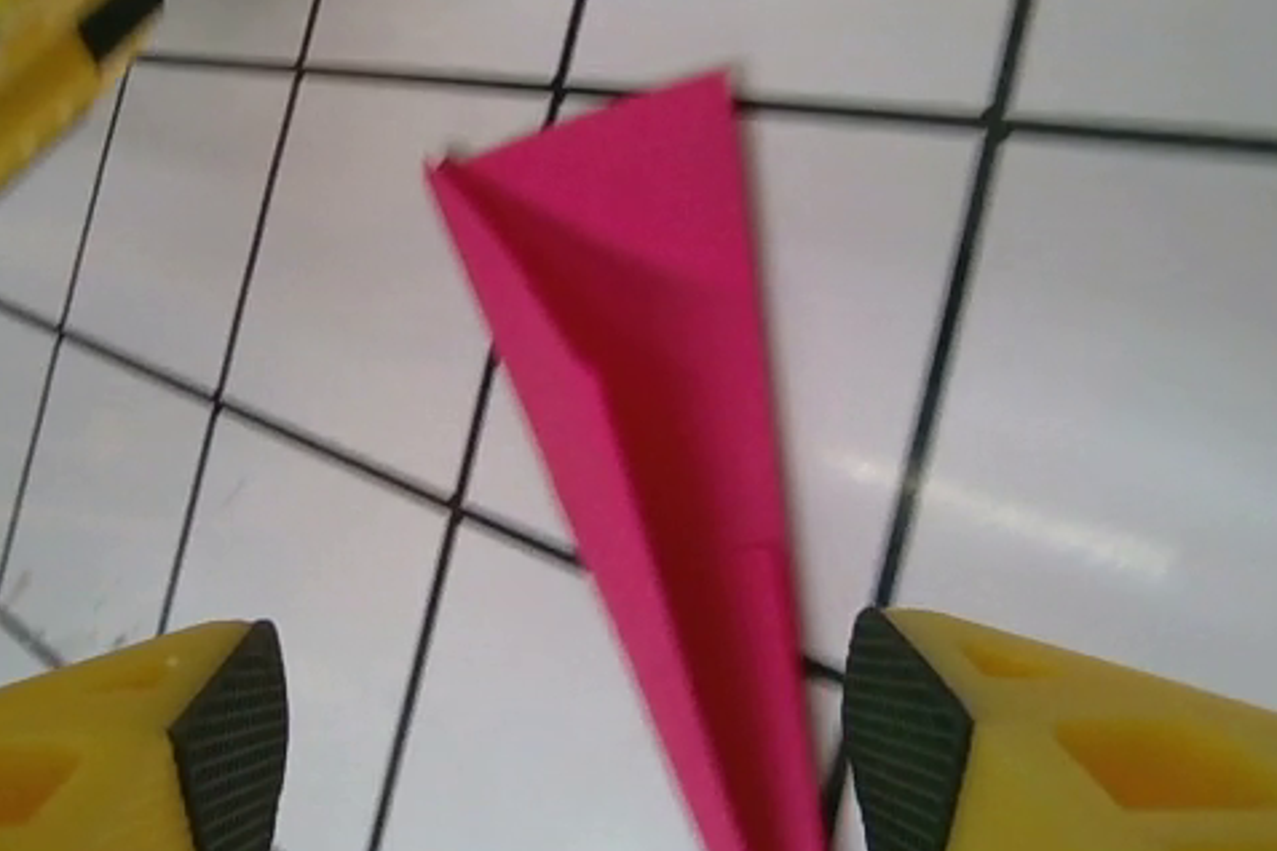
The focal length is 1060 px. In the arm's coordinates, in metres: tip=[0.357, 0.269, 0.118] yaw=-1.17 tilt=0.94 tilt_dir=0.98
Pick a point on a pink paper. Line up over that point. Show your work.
Pink paper: at (601, 231)
Where the gripper would land: (957, 623)
Gap right in the image: about -0.064 m
Gap up in the image: about 0.082 m
Image right, in the arm's axes = (cos(yaw), sin(yaw)) = (cos(-1.17), sin(-1.17)) = (0.390, -0.921)
Image up, in the arm's axes = (-sin(yaw), cos(yaw)) = (0.921, 0.390)
Move = gap right * image right + gap up * image up = -0.064 * (0.390, -0.921) + 0.082 * (0.921, 0.390) = (0.051, 0.091) m
Target = tip + move = (0.357, 0.269) + (0.051, 0.091) = (0.408, 0.360) m
Distance to move = sqrt(0.051^2 + 0.091^2) = 0.104 m
Lined up already (within 0.02 m)? 0.104 >= 0.02, so no
